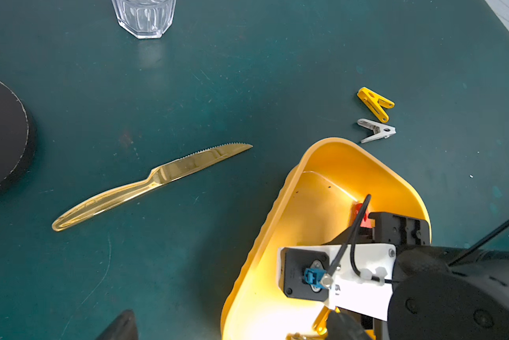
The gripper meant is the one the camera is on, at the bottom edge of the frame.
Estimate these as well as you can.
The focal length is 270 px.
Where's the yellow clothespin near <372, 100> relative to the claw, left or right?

right

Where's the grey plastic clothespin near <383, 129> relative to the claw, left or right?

right

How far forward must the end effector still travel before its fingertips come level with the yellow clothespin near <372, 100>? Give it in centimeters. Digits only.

31.3

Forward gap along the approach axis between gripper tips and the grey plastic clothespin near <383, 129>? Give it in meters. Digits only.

0.293

